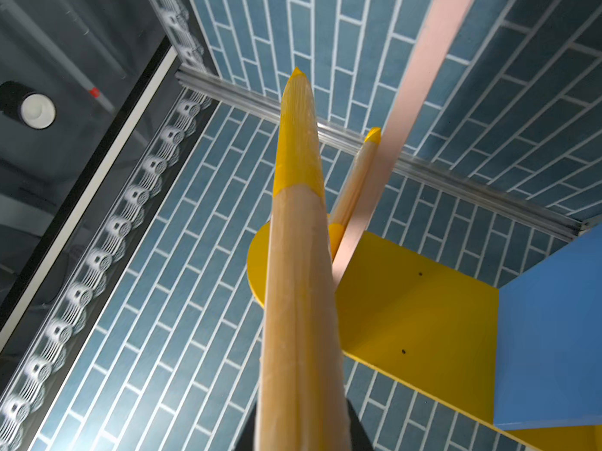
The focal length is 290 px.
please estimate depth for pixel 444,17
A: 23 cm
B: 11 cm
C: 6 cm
B

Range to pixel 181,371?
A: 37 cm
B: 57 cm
B

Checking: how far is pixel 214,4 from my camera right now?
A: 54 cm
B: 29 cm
A

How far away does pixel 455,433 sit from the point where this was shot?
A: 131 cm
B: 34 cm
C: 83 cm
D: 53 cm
D

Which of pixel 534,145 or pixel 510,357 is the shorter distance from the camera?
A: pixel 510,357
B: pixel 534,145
A

